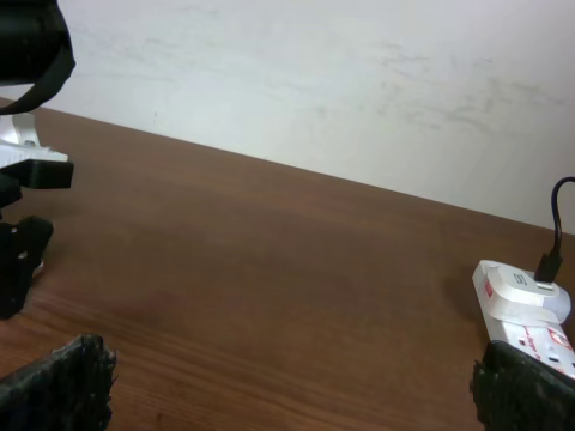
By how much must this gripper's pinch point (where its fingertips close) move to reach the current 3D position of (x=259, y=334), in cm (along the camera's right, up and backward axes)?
(-2.5, -6.2, -22.2)

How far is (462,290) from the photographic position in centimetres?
41.0

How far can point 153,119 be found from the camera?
0.641m

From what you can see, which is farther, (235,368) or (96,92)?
(96,92)

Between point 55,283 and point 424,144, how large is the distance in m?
0.491

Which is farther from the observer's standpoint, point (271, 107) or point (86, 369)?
point (271, 107)

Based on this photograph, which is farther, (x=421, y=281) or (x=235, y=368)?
(x=421, y=281)

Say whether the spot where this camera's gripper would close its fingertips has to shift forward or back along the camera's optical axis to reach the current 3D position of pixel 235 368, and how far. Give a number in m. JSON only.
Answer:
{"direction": "forward", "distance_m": 0.190}

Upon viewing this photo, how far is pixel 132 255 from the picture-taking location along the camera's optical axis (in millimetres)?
377

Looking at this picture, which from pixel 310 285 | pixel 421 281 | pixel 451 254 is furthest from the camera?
pixel 451 254

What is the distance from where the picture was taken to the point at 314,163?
617 mm

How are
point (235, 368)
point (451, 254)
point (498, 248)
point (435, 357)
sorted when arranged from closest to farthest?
point (235, 368) < point (435, 357) < point (451, 254) < point (498, 248)

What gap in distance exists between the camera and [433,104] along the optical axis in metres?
0.542

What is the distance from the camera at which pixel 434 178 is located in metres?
0.588

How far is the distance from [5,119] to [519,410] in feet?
1.202

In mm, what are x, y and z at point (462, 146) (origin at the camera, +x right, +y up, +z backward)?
(256, 101, -559)

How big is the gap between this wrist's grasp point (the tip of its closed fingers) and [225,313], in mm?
247

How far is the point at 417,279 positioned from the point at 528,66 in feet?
1.081

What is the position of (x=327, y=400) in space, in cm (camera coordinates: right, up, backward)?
(2.9, -13.1, -27.4)

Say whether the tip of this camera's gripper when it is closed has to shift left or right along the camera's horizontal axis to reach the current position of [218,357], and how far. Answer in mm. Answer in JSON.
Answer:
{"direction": "left", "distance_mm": 53}

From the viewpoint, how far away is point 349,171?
61.1 centimetres

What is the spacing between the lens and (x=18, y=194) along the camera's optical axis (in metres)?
0.267

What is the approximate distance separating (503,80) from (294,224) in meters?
0.344

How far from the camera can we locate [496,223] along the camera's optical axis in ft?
1.865

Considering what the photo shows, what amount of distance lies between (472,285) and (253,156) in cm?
37.7

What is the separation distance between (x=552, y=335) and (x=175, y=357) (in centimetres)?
31.6

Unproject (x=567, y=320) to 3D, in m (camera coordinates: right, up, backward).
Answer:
(0.294, -0.110, -0.398)
